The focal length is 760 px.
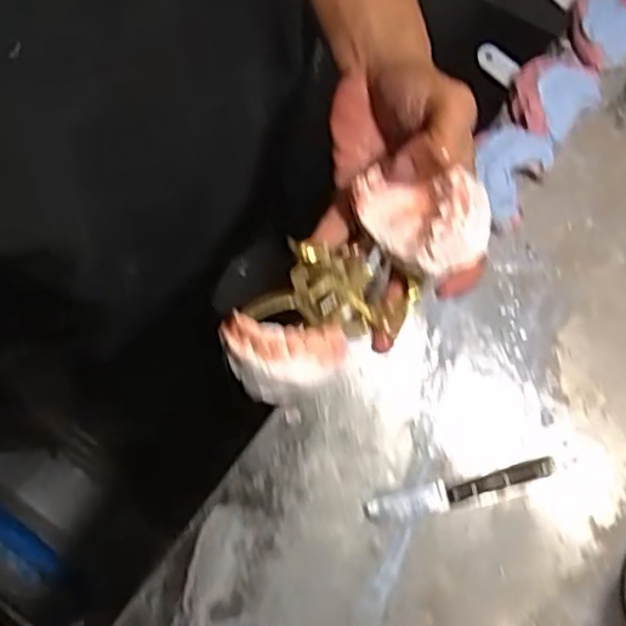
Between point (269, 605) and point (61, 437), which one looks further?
point (61, 437)

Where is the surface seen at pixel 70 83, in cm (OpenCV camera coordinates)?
(-9.4, -8.9, 29.9)

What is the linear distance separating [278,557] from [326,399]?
0.118 m

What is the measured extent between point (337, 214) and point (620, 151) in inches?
11.66

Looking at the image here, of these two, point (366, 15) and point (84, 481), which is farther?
point (84, 481)

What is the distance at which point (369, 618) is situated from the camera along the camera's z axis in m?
0.534

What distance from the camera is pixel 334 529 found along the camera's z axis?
0.545m

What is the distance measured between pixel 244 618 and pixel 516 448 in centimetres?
23.2

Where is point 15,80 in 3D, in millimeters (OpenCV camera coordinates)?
(-103, -81, 269)

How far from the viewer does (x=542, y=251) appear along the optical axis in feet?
1.928

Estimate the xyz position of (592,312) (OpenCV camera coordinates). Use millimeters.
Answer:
(217, 0, 576)

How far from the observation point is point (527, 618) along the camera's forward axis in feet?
1.740

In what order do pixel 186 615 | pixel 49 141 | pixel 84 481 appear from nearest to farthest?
pixel 49 141 < pixel 186 615 < pixel 84 481

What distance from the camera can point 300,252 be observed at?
404 millimetres

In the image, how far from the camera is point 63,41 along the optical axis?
0.912ft

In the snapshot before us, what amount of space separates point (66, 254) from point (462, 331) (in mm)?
304

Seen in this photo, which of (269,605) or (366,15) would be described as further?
(269,605)

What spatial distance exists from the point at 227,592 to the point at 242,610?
0.053 ft

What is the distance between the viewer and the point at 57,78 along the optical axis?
290 mm

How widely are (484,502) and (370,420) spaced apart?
0.337 feet

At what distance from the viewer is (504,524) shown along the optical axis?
546 millimetres

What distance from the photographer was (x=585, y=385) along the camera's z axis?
563 mm

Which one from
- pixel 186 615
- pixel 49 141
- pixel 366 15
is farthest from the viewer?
pixel 186 615
